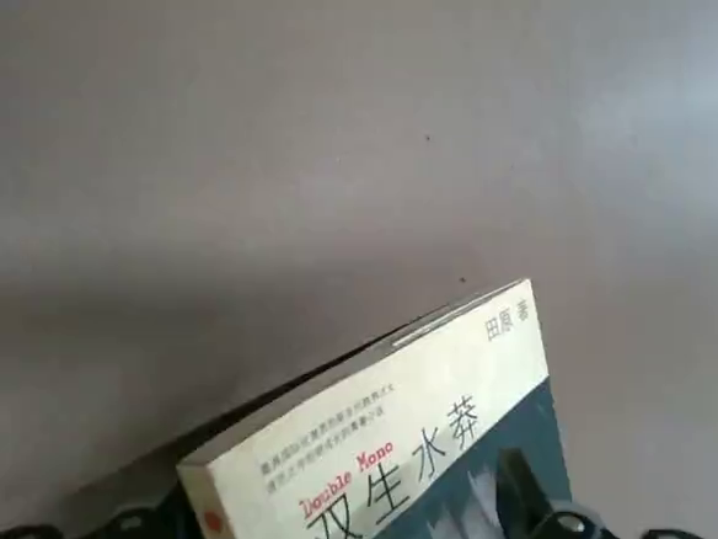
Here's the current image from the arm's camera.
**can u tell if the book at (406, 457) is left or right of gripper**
right

